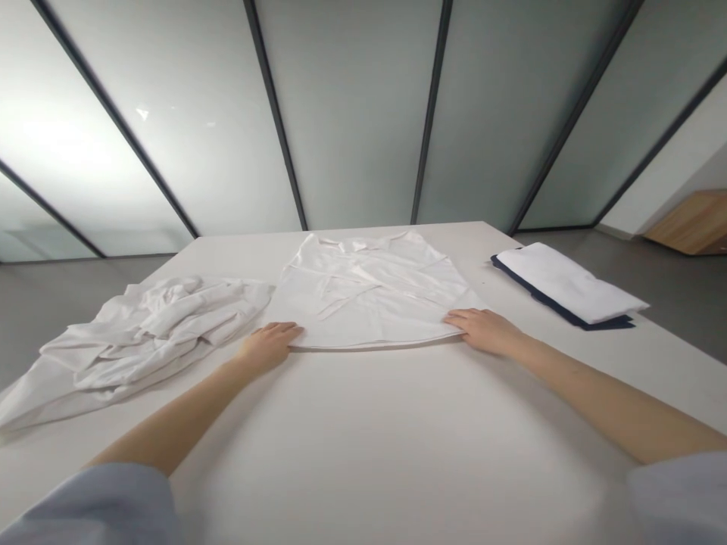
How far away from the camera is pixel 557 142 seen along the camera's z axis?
5.799ft

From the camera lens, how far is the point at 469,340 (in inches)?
16.90

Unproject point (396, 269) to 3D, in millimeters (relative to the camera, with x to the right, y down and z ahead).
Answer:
(95, -11, 686)

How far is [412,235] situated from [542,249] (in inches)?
15.13

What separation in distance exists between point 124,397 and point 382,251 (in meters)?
0.72

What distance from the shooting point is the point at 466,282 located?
0.63 meters

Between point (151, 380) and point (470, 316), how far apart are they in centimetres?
58.0

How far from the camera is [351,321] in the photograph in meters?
0.51

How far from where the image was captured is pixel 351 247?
815mm

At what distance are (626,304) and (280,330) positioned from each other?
0.67 m

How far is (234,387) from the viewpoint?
0.33 m

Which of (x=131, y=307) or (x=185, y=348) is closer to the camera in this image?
(x=185, y=348)

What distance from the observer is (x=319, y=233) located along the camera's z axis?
91.2 cm

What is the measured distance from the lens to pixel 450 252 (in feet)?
2.55

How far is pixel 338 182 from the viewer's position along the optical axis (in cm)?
188.5

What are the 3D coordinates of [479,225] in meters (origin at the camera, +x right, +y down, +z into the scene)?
(0.446, -0.242, 0.939)

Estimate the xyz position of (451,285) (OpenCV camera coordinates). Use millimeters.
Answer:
(224, 45, 617)

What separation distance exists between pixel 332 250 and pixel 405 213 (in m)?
1.55

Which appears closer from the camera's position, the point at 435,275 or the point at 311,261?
the point at 435,275

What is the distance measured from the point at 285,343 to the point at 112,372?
27.9 cm

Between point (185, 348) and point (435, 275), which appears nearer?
point (185, 348)
